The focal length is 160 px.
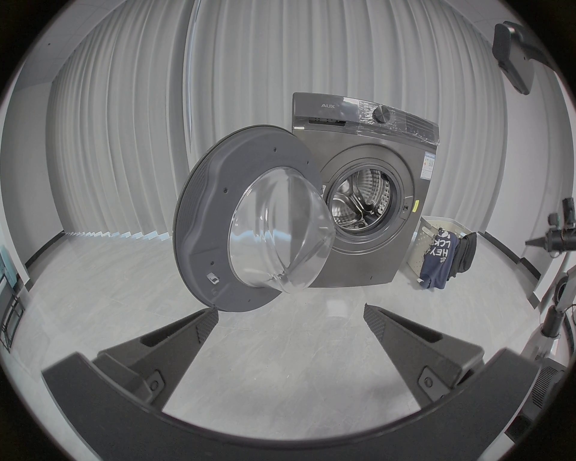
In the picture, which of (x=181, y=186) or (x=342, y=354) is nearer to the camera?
(x=342, y=354)

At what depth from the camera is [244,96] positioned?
752 millimetres

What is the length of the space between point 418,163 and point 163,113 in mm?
1509

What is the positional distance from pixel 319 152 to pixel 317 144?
0.090ft

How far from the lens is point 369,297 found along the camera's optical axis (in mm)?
721

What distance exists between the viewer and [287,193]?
0.998ft

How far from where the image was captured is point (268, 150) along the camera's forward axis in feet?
0.881

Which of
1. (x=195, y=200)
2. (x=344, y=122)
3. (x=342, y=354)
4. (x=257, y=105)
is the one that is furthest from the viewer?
(x=257, y=105)

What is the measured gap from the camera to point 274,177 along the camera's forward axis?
0.952 feet

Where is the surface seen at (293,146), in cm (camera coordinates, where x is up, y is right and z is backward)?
(18.4, 1.3, -31.9)

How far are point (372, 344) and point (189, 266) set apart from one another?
71.3cm

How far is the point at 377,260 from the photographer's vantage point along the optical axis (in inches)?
27.28

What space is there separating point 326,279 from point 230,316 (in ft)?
1.627

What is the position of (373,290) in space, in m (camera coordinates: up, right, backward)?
(-0.332, 0.471, -0.765)

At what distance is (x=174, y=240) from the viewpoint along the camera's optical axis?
21.1 centimetres

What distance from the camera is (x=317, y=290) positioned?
0.784 meters

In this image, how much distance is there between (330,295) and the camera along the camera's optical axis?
0.756 meters

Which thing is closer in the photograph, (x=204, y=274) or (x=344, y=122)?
(x=204, y=274)

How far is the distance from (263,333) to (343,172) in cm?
70.3

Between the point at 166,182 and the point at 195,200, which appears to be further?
the point at 166,182

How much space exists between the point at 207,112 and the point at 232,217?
104.3 cm

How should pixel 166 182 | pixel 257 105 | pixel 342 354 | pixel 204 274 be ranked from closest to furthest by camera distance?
pixel 204 274 < pixel 342 354 < pixel 257 105 < pixel 166 182

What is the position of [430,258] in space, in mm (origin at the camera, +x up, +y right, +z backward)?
(-156, 787, -664)
